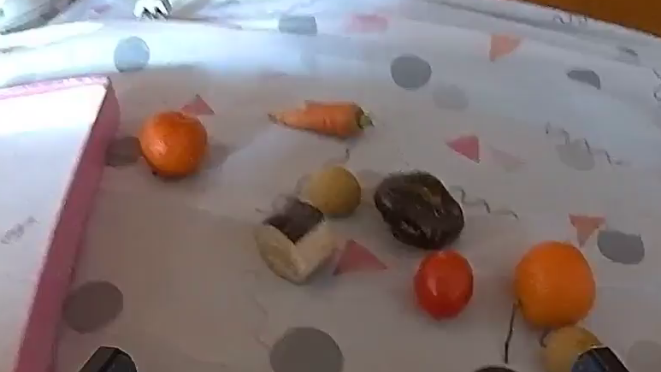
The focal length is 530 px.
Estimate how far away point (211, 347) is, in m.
0.211
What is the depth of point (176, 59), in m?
0.383
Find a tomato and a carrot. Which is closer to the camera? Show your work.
Tomato: at (442, 282), depth ≈ 22.4 cm
Carrot: at (338, 120), depth ≈ 32.3 cm
Depths: 22.4 < 32.3
Closer to the camera: tomato
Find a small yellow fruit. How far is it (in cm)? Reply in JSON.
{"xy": [566, 344], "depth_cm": 20.2}
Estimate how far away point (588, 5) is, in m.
0.457
